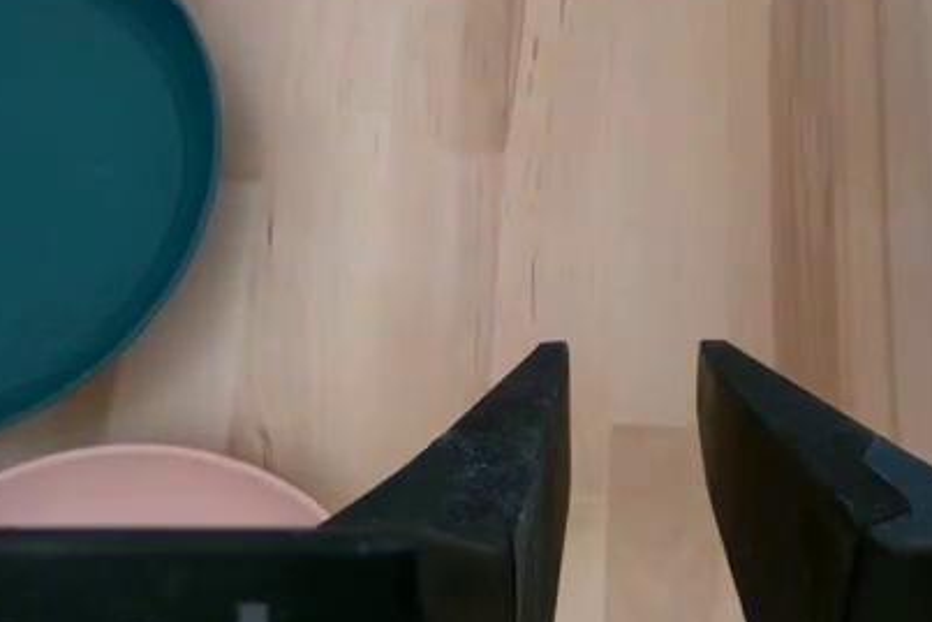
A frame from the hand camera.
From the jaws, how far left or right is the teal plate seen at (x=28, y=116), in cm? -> 21.1 cm to the left
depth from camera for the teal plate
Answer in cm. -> 27.3 cm
